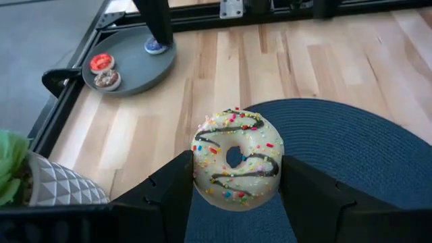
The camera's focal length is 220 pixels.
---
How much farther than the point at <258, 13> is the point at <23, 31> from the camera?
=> 188.6 cm, approximately.
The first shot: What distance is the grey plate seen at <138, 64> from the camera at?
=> 44.6 cm or so.
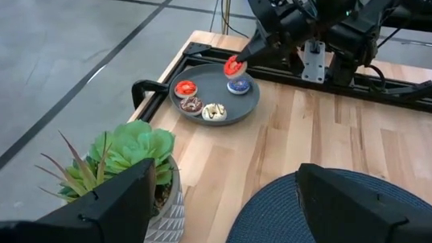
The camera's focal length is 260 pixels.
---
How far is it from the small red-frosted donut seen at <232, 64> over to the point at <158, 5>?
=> Estimated: 289.7 cm.
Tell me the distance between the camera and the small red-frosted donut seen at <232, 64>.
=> Estimated at 50.6 cm.
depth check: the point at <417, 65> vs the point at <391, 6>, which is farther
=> The point at <417, 65>, it's more distant.
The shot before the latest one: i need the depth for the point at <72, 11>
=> Maybe 245.1 cm.
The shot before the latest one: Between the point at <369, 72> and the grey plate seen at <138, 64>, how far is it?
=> Somewhere around 42.5 cm.
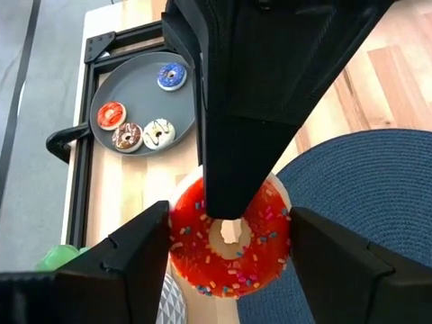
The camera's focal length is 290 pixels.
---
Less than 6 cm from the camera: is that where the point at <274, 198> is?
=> no
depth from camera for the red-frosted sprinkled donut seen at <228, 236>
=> It's about 9.9 cm away.
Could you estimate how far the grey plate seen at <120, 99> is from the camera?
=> The camera is 49.6 cm from the grey plate seen at <120, 99>.
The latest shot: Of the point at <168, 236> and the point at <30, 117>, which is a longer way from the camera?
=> The more distant is the point at <30, 117>.
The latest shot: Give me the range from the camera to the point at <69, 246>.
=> Looks like 25.5 cm.
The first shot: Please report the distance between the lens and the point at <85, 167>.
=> Estimated at 33.9 cm.
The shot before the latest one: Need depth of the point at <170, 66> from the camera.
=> About 65.0 cm from the camera.
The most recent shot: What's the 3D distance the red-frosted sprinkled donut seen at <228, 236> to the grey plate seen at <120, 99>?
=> They're about 45.1 cm apart.
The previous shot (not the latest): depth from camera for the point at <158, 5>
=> Close to 302.2 cm.
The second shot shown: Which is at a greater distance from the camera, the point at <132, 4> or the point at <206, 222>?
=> The point at <132, 4>, I'd say.
